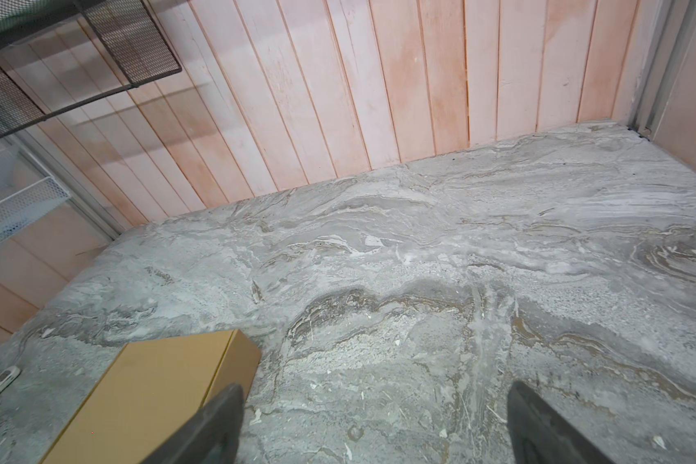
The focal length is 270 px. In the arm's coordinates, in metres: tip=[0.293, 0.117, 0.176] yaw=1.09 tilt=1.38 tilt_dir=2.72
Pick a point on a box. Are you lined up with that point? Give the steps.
Box: at (165, 376)
Spot straight below the gripper: below the image
Gap right in the image ≈ -0.254 m
Gap up in the image ≈ 0.093 m
Image right, in the arm's axes = (cos(yaw), sin(yaw)) = (cos(1.09), sin(1.09)) = (0.462, 0.887)
Image up, in the arm's axes = (-sin(yaw), cos(yaw)) = (-0.887, 0.462)
Move = gap right × image right + gap up × image up = -0.254 × (0.462, 0.887) + 0.093 × (-0.887, 0.462) = (-0.200, -0.182) m
New position = tip + move = (0.293, 0.117) + (-0.200, -0.182) = (0.093, -0.065) m
Distance to move = √((-0.200)² + (-0.182)²) = 0.270 m
Lined up (within 0.02 m)? 0.270 ≥ 0.02, so no
